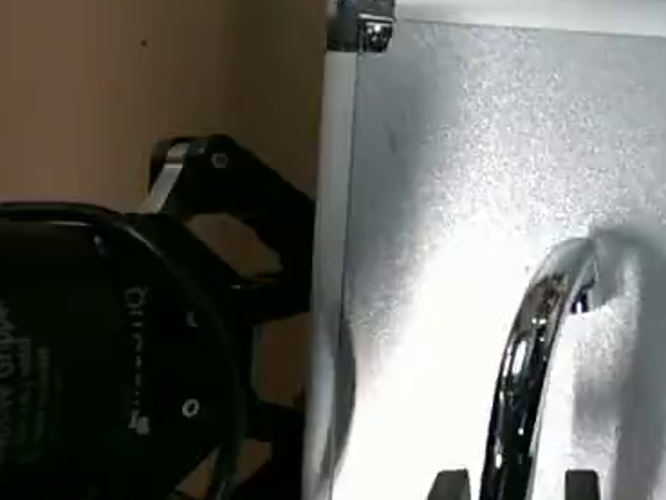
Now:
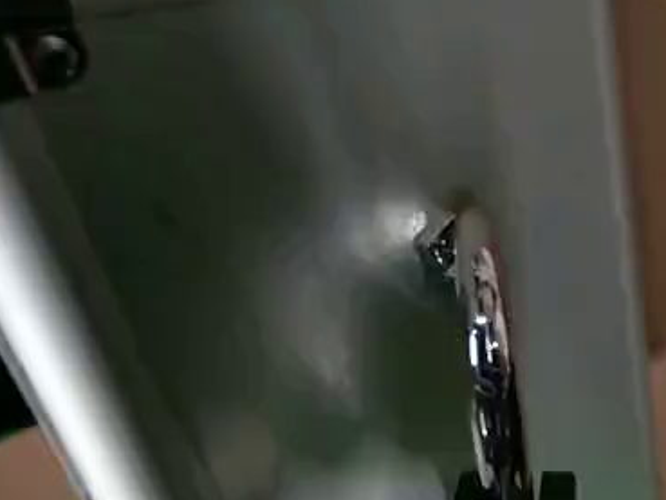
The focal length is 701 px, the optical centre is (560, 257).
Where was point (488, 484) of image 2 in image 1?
on the gripper
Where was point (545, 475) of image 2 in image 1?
on the gripper
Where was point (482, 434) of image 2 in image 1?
moved
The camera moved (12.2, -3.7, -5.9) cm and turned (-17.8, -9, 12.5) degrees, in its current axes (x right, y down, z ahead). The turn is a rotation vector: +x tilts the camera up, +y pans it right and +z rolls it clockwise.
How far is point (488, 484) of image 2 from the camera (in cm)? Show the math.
In image 1: it moves with the camera, so can't triangulate
Depth by eye ≈ 13.8 cm
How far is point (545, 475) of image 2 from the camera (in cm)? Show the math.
In image 1: it moves with the camera, so can't triangulate
Depth by eye ≈ 14.2 cm
